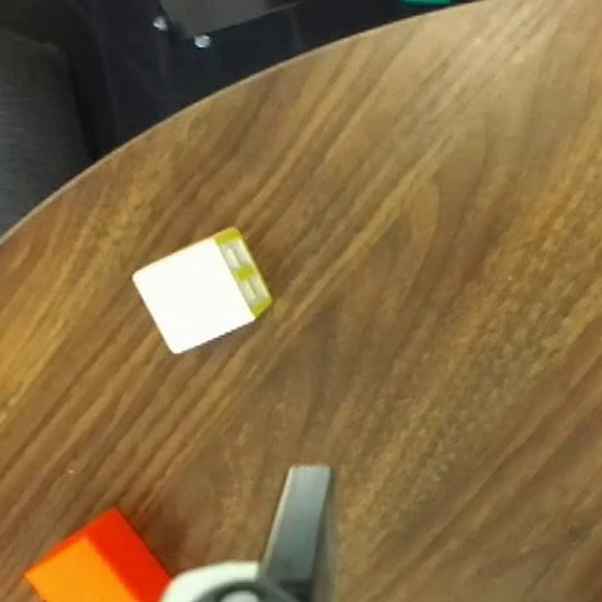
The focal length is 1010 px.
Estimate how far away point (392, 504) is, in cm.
37.8
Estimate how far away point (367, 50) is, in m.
0.336
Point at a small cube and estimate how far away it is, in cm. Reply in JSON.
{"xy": [203, 289], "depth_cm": 33.0}
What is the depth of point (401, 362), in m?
0.363
